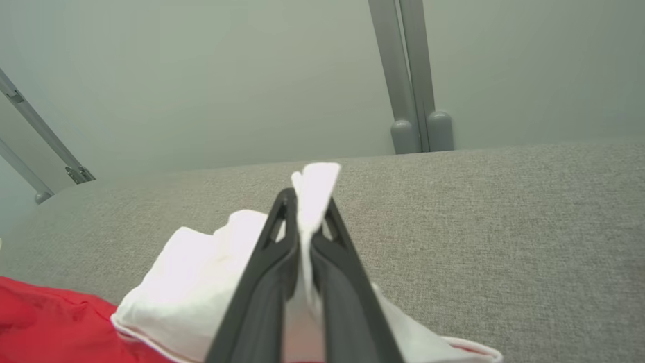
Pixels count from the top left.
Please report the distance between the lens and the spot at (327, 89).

~0.597m

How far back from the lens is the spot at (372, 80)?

~0.566m

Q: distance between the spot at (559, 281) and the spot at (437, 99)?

~0.420m

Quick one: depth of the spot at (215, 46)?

~0.588m

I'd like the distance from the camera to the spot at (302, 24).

~0.534m

